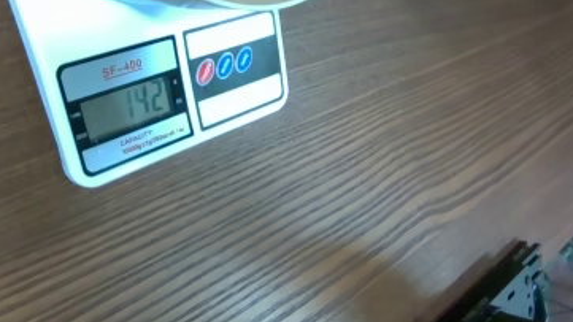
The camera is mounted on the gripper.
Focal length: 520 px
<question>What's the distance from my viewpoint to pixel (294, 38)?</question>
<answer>That's 0.353 m.</answer>
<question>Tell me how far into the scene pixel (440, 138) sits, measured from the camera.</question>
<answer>Roughly 0.486 m.</answer>
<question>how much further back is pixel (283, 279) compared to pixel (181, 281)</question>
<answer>0.059 m farther.</answer>
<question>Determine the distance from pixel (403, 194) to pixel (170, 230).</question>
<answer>They're about 0.230 m apart.</answer>
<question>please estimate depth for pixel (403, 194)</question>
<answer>It's roughly 0.452 m from the lens.</answer>
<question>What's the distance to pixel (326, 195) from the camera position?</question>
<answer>Somewhere near 0.385 m.</answer>
